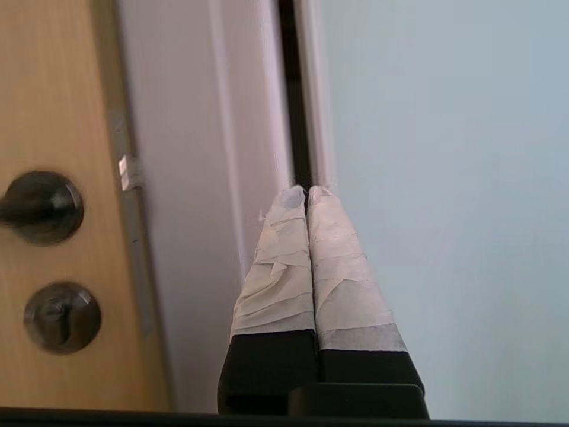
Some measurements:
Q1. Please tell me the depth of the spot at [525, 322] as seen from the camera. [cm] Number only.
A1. 44.2

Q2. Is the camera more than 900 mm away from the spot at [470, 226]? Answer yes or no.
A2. no

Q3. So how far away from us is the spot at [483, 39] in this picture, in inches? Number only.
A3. 15.0

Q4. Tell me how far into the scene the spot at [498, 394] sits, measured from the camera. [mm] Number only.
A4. 466

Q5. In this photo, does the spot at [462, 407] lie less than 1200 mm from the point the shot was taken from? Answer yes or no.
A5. yes

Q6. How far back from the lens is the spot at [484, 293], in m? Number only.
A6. 0.440

